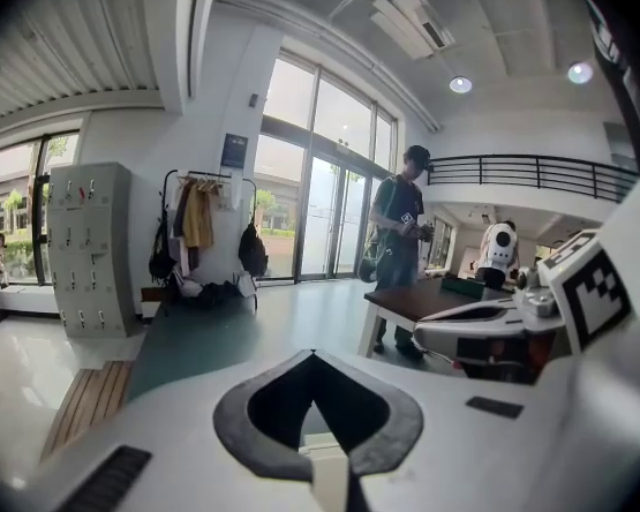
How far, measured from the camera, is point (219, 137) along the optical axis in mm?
1826

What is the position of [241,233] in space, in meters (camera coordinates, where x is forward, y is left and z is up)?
(2.210, 1.054, 0.310)

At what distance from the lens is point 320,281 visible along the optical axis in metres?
3.47

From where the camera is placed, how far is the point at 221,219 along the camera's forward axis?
2.05 meters

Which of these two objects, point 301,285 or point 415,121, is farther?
point 415,121

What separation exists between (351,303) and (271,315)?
1.23 meters

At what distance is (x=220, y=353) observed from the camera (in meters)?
1.15

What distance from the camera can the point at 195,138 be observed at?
5.468 feet

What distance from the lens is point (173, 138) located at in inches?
59.61

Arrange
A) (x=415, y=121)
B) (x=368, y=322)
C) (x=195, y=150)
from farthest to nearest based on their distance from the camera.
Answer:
(x=415, y=121)
(x=195, y=150)
(x=368, y=322)

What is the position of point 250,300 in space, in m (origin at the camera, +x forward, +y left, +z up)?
(2.197, 0.932, -0.598)

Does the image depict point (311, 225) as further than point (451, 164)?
No

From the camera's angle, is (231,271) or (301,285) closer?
(231,271)

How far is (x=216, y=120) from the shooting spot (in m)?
1.75

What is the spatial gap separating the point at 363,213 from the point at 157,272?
3848 mm

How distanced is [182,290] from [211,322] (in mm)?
487

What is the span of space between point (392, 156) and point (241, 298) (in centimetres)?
490.7

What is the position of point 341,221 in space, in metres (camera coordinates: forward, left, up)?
(3.568, -0.456, 0.708)

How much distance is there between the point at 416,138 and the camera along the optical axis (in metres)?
4.28

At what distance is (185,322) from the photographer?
1402mm

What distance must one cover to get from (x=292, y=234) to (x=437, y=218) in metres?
6.16

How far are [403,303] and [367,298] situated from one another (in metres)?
0.15

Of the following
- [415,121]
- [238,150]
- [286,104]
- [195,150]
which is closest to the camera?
[195,150]
